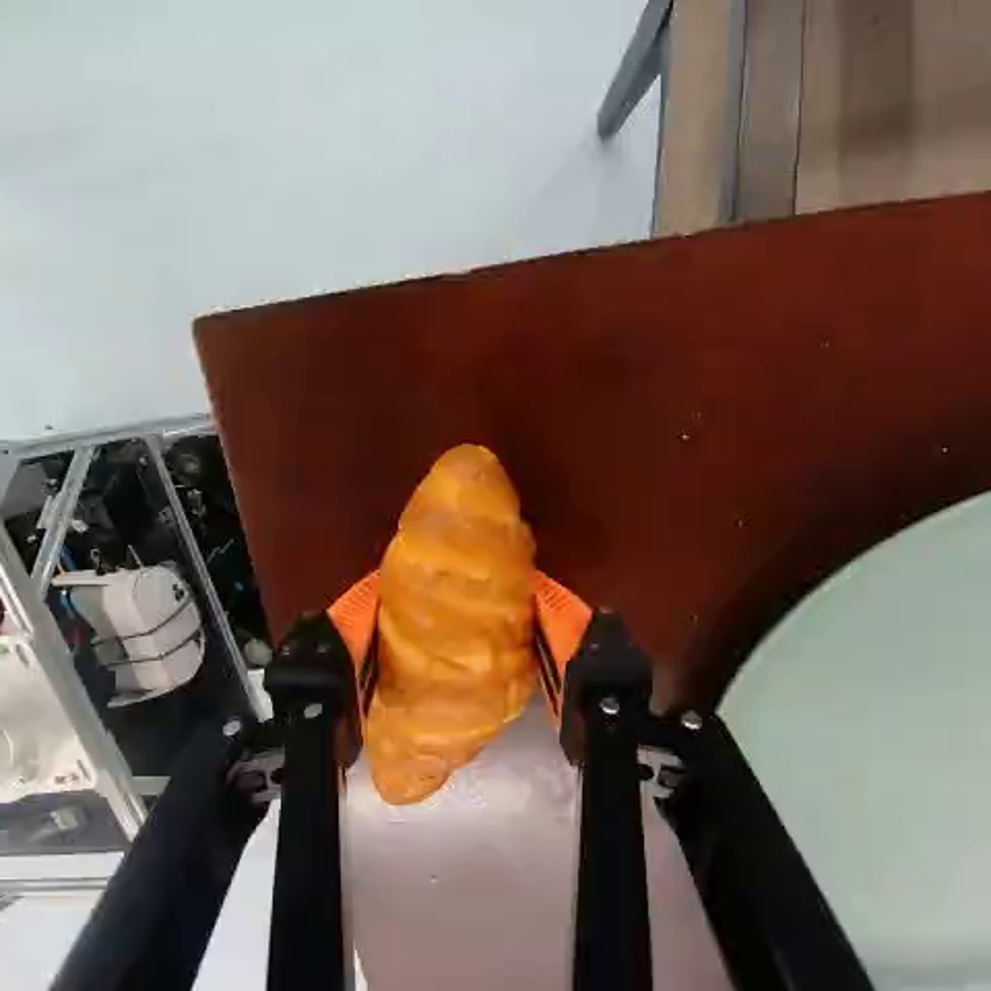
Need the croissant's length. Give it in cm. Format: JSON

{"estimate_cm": 12}

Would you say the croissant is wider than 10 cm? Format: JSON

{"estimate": false}

